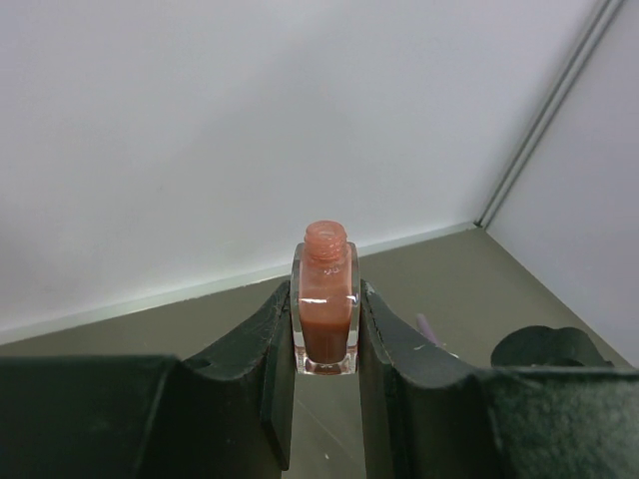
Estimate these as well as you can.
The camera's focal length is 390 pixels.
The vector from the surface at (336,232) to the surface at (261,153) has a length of 46.6 centimeters.
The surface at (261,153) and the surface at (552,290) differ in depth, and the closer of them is the surface at (261,153).
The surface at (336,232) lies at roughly 11.6 centimeters from the camera.
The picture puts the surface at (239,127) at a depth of 51.4 centimeters.
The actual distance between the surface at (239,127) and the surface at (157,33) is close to 14.4 centimeters.
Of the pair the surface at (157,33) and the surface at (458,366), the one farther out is the surface at (157,33).
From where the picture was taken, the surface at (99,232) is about 51.9 centimeters away.
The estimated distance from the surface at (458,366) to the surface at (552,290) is 88.0 centimeters.
